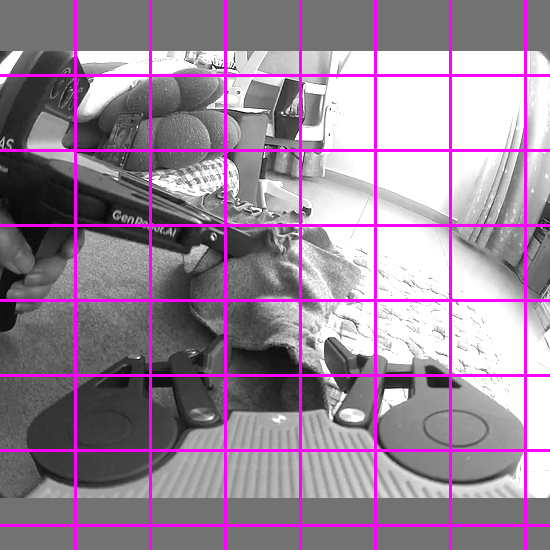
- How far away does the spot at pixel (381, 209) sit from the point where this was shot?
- 171.0 centimeters.
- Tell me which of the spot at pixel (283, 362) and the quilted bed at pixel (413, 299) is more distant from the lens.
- The quilted bed at pixel (413, 299).
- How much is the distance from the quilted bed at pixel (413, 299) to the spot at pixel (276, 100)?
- 92.1 centimeters.
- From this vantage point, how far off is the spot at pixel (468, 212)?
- 150.0 centimeters.
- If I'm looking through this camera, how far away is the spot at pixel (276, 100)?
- 81.4 centimeters.
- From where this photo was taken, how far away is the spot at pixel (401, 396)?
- 15.1 centimeters.
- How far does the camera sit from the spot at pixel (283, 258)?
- 19.1 centimeters.
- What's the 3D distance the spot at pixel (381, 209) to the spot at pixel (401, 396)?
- 179.7 centimeters.
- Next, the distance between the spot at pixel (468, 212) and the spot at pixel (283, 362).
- 206.8 centimeters.
